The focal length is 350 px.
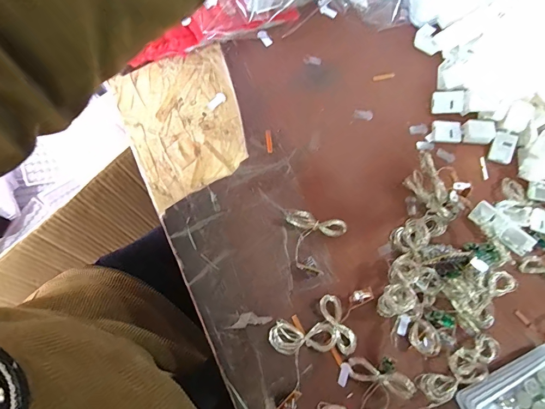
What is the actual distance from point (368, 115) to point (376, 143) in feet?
0.093

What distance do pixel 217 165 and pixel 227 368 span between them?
0.170m

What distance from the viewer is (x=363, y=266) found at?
0.301m

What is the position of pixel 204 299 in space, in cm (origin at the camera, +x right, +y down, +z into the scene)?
(-5.6, 7.8, 28.7)

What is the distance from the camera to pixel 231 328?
28.3 cm

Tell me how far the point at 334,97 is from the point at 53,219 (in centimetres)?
43.2

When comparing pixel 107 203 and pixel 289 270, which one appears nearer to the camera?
pixel 289 270

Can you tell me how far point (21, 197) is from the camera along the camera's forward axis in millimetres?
656

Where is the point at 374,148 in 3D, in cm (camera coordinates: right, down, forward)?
(9.5, -5.3, 32.6)

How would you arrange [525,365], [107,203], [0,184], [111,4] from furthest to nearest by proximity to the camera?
[0,184]
[107,203]
[525,365]
[111,4]

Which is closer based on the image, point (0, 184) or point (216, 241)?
point (216, 241)

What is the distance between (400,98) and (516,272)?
0.620ft

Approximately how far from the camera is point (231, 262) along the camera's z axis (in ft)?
0.969

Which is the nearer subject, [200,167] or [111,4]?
[111,4]

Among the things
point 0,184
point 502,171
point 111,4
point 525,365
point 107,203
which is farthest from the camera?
point 0,184

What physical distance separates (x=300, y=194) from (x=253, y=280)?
8.6 cm

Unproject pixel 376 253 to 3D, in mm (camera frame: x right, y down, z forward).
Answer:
(90, 43, 303)

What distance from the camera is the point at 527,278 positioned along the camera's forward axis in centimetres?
30.8

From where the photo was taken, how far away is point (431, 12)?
338 millimetres

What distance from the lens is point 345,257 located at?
302 millimetres

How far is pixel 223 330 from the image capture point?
0.282m

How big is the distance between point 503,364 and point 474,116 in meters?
0.218

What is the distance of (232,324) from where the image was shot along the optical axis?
0.930 ft
